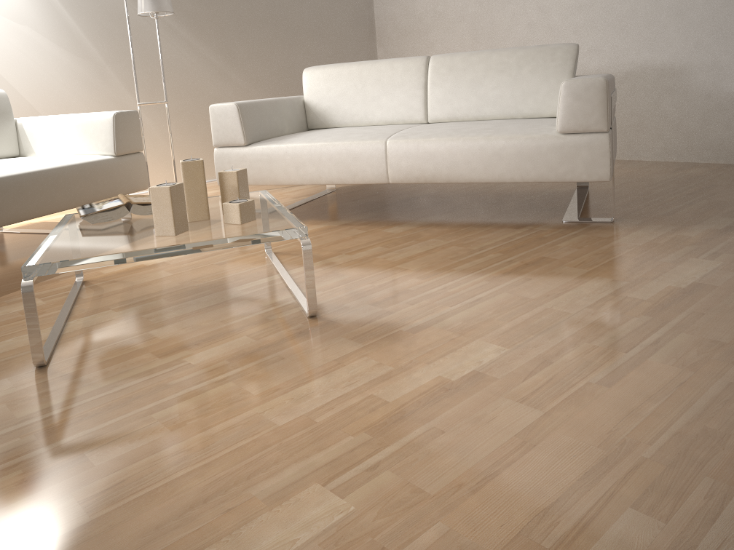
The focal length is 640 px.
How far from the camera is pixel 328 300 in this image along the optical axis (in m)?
1.90

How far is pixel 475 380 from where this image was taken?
1358 millimetres

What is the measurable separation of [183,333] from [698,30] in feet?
11.1

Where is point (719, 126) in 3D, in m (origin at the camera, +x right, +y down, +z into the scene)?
(2.05, -0.86, 3.61)

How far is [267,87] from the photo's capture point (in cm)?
476

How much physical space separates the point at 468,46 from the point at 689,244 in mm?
3062

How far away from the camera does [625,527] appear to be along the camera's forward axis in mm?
927

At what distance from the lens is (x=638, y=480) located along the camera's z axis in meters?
1.02

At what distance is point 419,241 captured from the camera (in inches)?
97.7

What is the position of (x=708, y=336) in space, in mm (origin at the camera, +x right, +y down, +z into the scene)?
(766, 135, 1470)

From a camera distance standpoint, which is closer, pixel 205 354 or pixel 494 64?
pixel 205 354

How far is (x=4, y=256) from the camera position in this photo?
9.11ft

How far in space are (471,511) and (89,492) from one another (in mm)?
611

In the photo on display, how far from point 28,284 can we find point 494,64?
228 cm

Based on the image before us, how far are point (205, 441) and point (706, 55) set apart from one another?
11.8 feet

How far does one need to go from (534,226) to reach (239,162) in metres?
1.36

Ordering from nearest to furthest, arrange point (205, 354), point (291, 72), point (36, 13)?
point (205, 354), point (36, 13), point (291, 72)

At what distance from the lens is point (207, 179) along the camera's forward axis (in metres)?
4.57

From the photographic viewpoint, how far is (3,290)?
2268mm

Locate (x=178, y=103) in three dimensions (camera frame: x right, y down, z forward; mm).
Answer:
(-1310, -1183, 4308)

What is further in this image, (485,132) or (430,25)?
(430,25)

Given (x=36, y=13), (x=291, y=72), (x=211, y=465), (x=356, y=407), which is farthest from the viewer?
(x=291, y=72)
